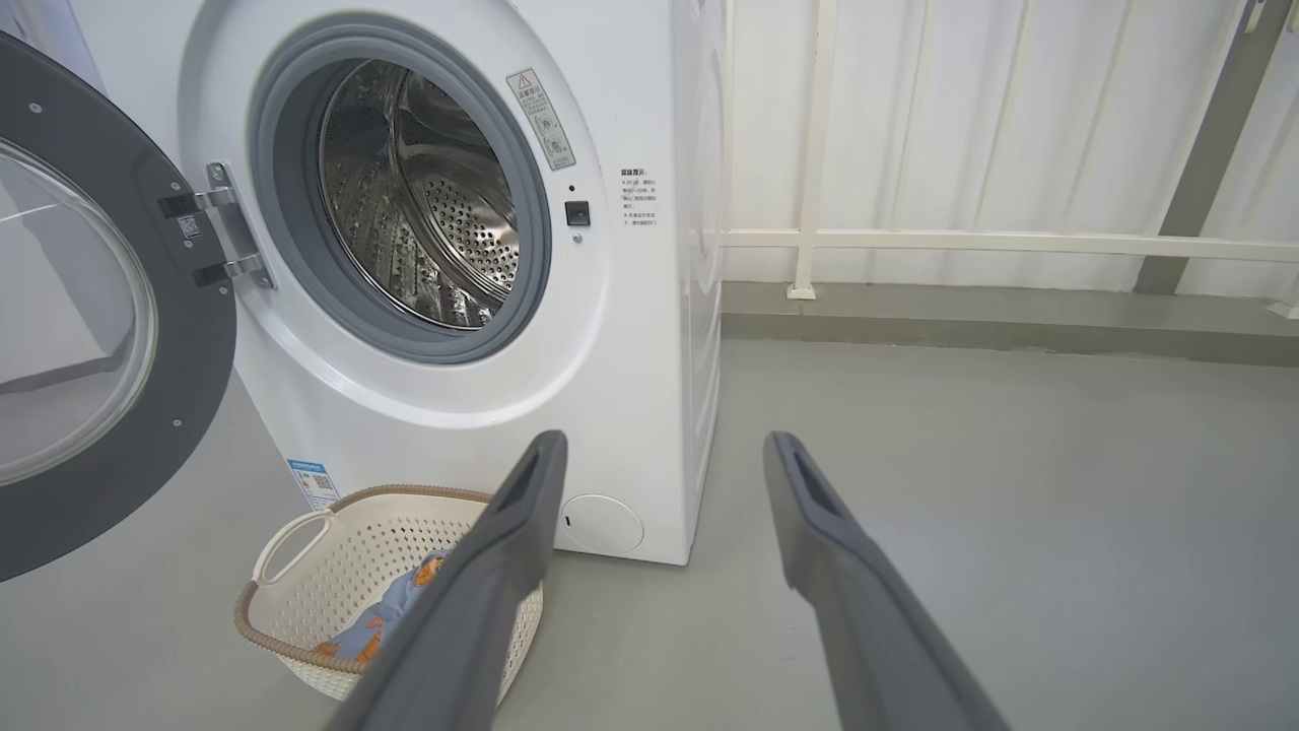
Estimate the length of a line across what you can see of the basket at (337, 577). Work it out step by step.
Actual size ≈ 21.2 cm
Edge pixels: (279, 657), (406, 485)
Apparent size = √((406 - 279)² + (657 - 485)²) = 214 px
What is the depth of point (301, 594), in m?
0.53
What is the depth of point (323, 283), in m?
0.54
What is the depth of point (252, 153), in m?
0.47
